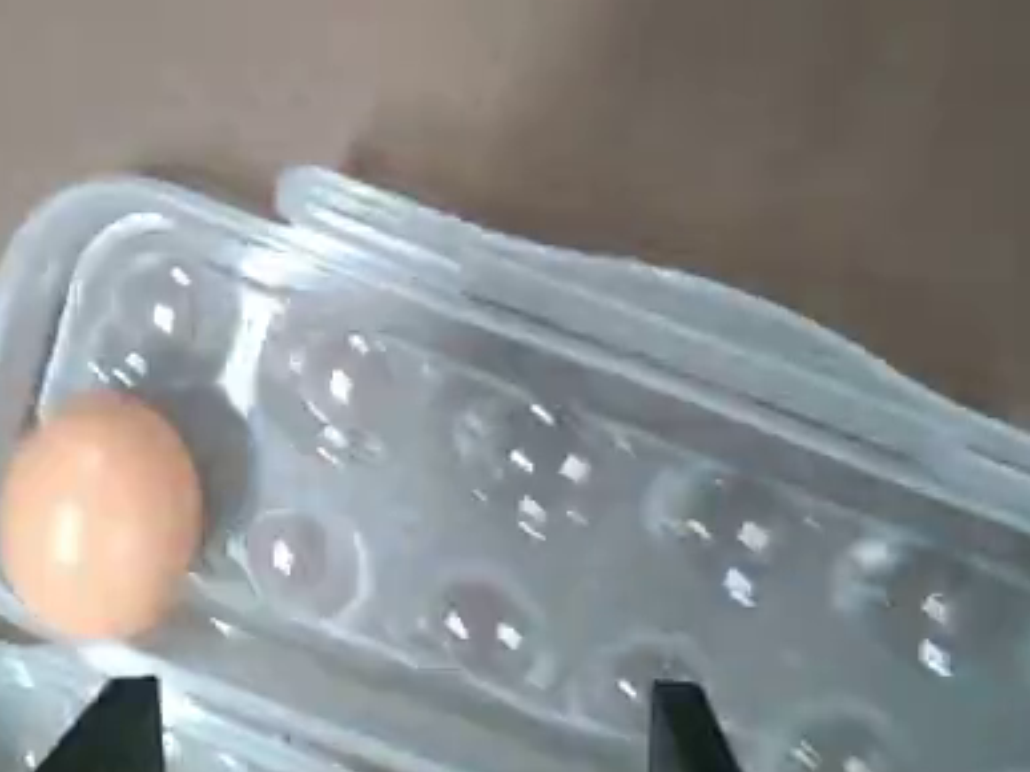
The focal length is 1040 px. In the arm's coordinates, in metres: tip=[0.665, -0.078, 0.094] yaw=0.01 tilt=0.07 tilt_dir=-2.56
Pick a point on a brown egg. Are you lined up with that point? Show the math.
Brown egg: pixel (102, 520)
Where the gripper would land: (461, 521)
Error right in the image ≈ -0.072 m
Error up in the image ≈ 0.011 m
Image right, in the arm's axes = (cos(yaw), sin(yaw)) = (cos(0.01), sin(0.01)) = (1.000, 0.010)
Image up, in the arm's axes = (-sin(yaw), cos(yaw)) = (-0.010, 1.000)
Move = error right × image right + error up × image up = -0.072 × (1.000, 0.010) + 0.011 × (-0.010, 1.000) = (-0.072, 0.010) m
New position = tip + move = (0.665, -0.078) + (-0.072, 0.010) = (0.593, -0.068) m
Distance to move = √((-0.072)² + 0.010²) = 0.073 m
Lined up (within 0.02 m)? 0.073 ≥ 0.02, so no
